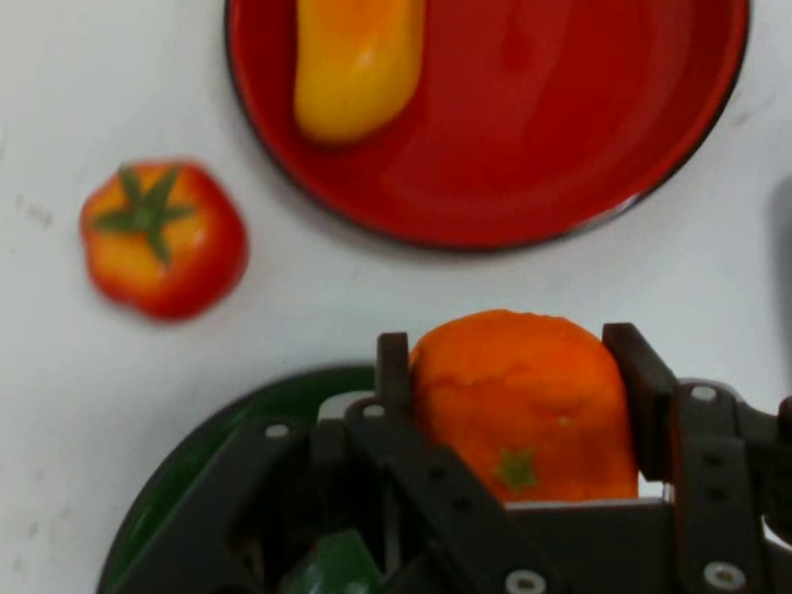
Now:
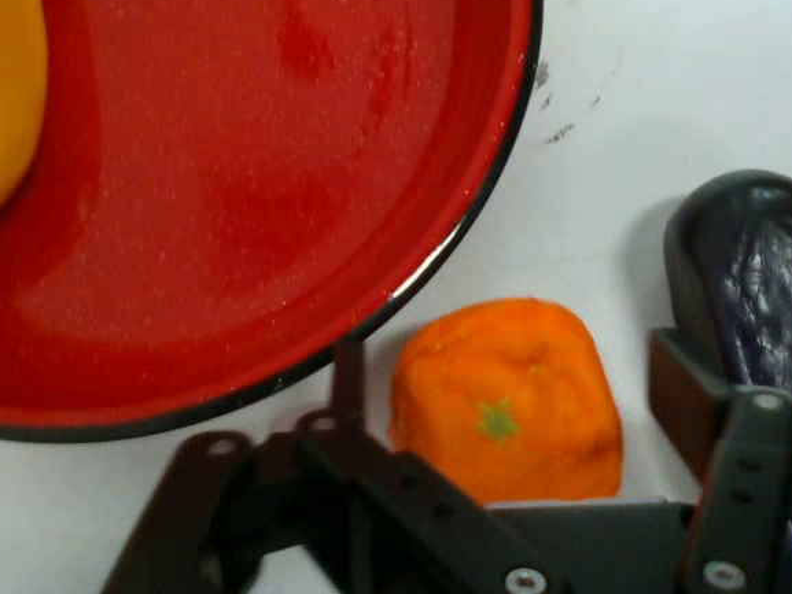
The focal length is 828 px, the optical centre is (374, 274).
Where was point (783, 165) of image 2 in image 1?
out of view
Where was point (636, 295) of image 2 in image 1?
[778, 236]
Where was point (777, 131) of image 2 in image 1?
out of view
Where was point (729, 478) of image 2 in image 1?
on the gripper
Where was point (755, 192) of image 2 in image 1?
out of view
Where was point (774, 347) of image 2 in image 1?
out of view
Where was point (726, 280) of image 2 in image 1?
out of view
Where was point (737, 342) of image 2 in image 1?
out of view
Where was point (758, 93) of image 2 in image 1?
out of view
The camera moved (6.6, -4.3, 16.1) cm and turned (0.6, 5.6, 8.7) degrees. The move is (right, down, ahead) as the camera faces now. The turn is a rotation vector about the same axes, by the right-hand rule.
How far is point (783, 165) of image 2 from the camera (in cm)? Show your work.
In image 1: out of view, so can't triangulate
Depth ≈ 23.0 cm
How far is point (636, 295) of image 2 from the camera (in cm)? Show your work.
In image 1: (778, 236)
Lens distortion: small
With the camera's turn undone = (778, 236) rotated by (-0.6, -5.6, -8.7) degrees = (673, 194)
Disparity in y = 194 - 295 = -101 px
Pixels from centre = 194 - 274 = -80 px
Depth = (focal length · move down - pixels from centre · move ahead) / disparity = (828 · (-4.3) - (-80) · 16.1) / (-101) = (-3560.4 - (-1288)) / (-101) = -2272.4 / (-101) = 22.5 cm
